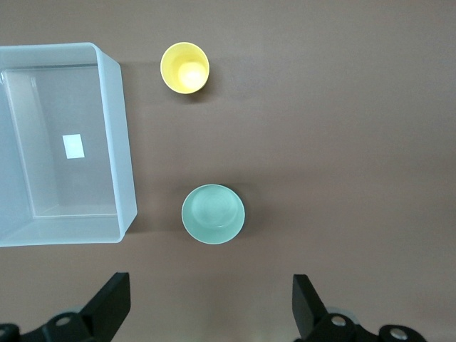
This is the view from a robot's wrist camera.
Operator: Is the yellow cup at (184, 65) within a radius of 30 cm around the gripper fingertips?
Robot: no
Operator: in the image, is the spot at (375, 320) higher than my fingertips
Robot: no
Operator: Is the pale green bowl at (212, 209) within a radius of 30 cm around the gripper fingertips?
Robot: no
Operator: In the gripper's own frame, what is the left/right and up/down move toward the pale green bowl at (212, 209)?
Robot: 2.7 cm to the left, then 4.7 cm down
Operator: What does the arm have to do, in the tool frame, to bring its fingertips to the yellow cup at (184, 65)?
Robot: 7.4 cm to the left, then 22.8 cm up, then 35.4 cm forward
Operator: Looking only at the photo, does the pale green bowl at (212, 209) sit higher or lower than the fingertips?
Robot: higher
